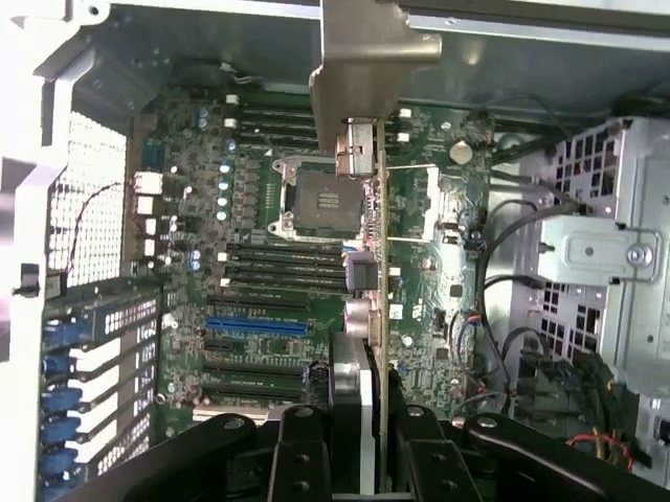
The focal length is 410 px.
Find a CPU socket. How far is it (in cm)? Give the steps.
Position in the image: (321, 203)
Opposite edges: (313, 242), (319, 157)
Span in pixels = √((319 - 313)² + (242 - 157)²) = 85 px
True span ≈ 7.4 cm
Distance from the camera = focal length · true span / span in pixels = 410 · 7.4 / 85 = 35.7 cm
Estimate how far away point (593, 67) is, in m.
0.26
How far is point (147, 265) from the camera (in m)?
0.36
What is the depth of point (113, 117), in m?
0.30
